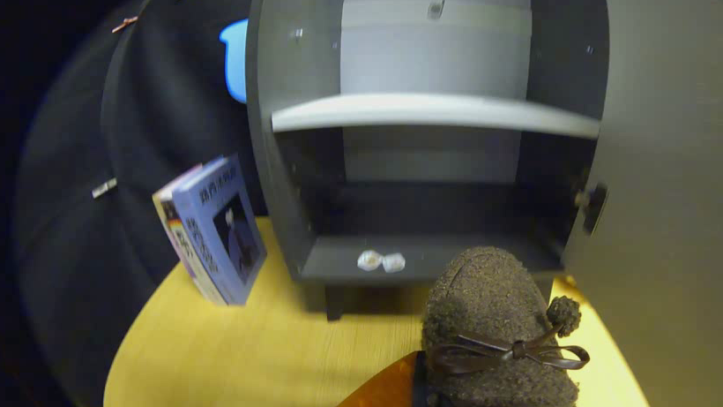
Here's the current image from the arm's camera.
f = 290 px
### How far into the scene is the hinge near (592, 205), counting from the camera?
22.7 cm

### How far into the scene is the pale shelf near (433, 114), counting from the camera?
21.9 cm

### How far into the scene is the book near (217, 229), counting from the camera?
39.4 cm

### How far into the scene is the tabletop near (234, 374), counting from the camera?
29.7 cm

### How far into the scene is point (310, 309), counting from the camera?
41.1 cm

### How far into the scene is point (198, 326), counting from the camera?
38.4 cm

